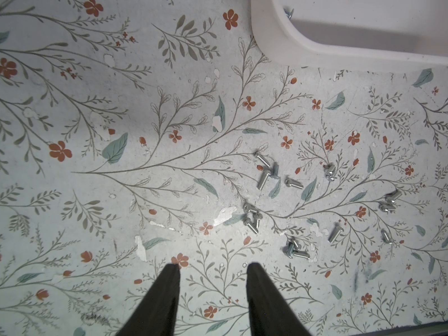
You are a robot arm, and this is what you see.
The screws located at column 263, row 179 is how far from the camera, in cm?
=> 22.0
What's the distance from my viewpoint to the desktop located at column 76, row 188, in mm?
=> 180
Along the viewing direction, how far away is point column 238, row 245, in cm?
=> 22.6
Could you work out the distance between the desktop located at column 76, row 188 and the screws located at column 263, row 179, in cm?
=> 19.3
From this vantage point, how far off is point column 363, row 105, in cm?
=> 23.3
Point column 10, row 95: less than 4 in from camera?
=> no
